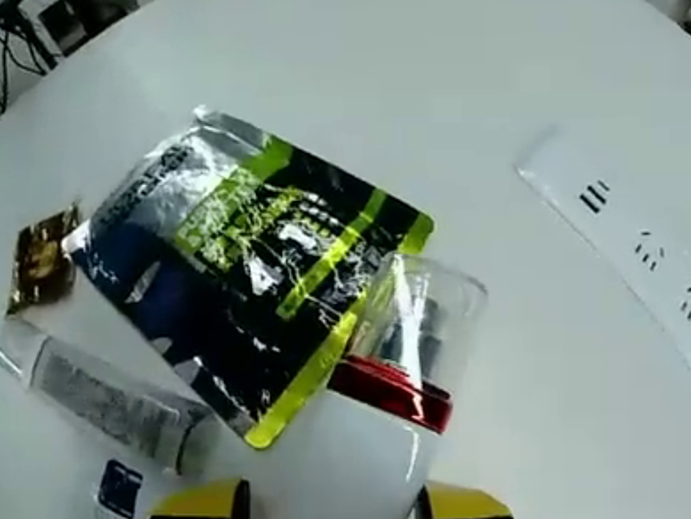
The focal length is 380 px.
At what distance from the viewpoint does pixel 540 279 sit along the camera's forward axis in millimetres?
151

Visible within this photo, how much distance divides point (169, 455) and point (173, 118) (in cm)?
20.0

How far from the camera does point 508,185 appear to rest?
0.17m

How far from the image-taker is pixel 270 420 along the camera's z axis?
0.13 metres

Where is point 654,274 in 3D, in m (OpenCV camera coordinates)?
(0.164, 0.000, 0.150)

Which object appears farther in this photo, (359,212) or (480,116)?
(480,116)

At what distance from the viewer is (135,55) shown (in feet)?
0.88

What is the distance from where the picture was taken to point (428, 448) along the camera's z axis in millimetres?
93

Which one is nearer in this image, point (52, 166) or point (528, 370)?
point (528, 370)

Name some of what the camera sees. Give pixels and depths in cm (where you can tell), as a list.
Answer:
- gold sachet (38,256): 17.5 cm
- white bottle (336,471)
- white table (535,50): 23.5 cm
- white power strip (659,283)
- clear tube (107,399)

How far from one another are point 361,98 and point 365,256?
0.346ft

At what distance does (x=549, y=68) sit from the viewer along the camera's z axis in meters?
0.22

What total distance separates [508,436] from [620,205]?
143mm

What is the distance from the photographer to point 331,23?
0.830 feet

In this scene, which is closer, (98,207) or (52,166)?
(98,207)

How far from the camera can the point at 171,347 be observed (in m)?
0.14

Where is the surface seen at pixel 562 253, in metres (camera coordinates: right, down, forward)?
(0.102, -0.006, 0.157)

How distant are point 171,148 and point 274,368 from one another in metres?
0.14
